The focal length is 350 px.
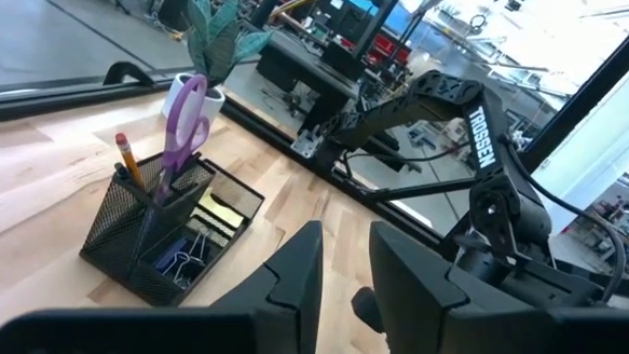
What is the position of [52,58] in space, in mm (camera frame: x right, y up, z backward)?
(-1822, 820, -2405)

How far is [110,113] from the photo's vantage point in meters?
0.56

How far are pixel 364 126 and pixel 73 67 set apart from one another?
8.584 feet

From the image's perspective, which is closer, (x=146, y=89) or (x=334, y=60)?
(x=146, y=89)

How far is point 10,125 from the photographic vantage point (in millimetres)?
419

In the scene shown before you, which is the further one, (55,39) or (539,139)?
(55,39)

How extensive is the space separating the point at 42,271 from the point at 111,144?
242 millimetres

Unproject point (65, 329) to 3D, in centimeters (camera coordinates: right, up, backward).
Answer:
(-2.5, -1.5, -3.5)

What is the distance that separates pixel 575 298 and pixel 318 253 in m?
0.28

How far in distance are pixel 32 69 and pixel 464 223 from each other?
2.65 meters

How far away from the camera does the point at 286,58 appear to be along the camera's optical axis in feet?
3.95

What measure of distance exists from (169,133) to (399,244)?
0.30 m

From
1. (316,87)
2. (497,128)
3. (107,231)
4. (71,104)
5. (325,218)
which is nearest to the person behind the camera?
(107,231)

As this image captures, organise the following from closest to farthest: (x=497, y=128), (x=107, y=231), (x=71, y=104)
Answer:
(x=107, y=231)
(x=497, y=128)
(x=71, y=104)

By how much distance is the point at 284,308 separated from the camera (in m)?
0.06

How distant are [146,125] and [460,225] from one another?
27.66 inches

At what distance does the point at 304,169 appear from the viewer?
2.681ft

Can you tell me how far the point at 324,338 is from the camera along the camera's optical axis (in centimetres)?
41.1

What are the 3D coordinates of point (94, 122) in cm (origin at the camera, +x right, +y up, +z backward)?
(-32.9, 8.1, -51.9)

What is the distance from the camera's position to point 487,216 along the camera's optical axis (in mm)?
343

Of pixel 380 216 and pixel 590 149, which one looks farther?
pixel 590 149

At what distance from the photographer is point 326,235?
0.62 metres

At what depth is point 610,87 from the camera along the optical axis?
664 millimetres
